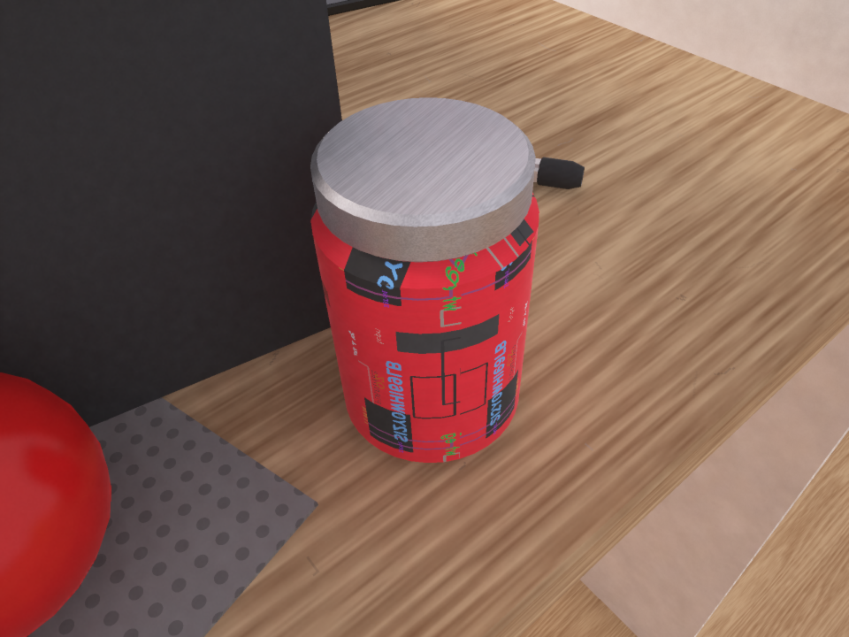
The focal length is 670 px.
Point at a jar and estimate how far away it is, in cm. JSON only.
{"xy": [427, 271], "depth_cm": 17.1}
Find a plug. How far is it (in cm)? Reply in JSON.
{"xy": [558, 173], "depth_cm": 33.8}
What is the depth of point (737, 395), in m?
0.253
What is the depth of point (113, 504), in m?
0.228
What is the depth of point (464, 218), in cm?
16.1
